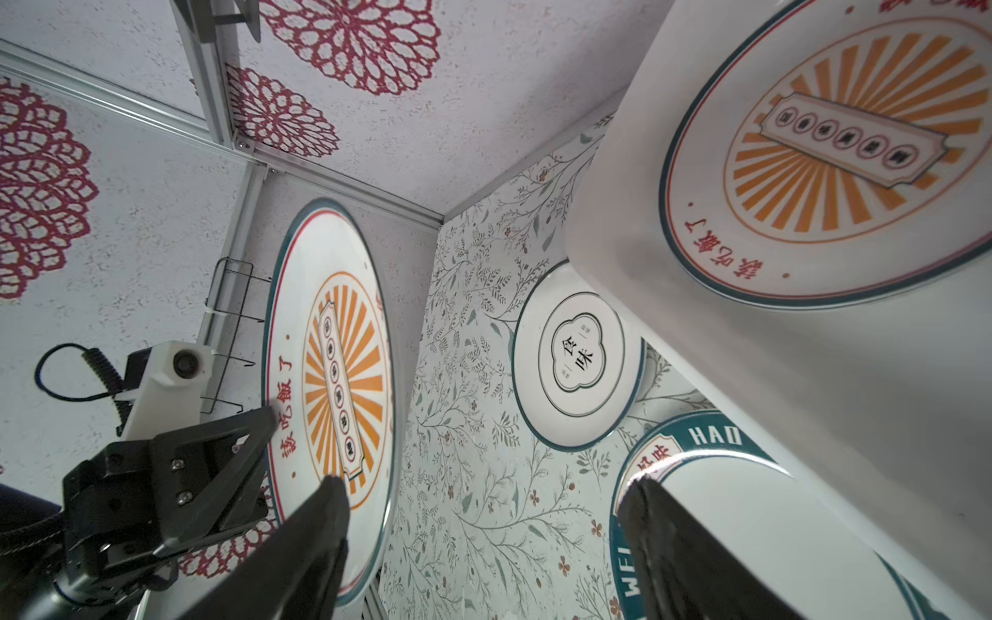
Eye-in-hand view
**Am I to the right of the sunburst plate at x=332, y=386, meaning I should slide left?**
Yep

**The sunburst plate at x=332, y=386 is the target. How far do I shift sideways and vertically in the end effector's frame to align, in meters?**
left: 0.090; down: 0.036

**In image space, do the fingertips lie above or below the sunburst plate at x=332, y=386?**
Below

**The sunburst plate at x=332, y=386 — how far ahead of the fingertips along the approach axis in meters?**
0.090

